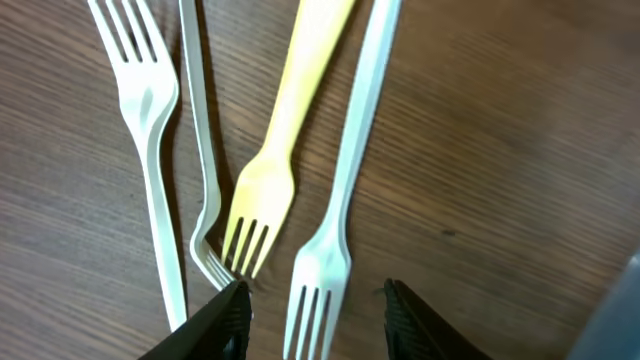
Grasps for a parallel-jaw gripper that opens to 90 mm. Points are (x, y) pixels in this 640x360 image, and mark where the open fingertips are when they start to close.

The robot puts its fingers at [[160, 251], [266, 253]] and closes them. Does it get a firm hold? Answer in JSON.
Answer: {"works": true}

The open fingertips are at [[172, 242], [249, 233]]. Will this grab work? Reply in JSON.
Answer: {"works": true}

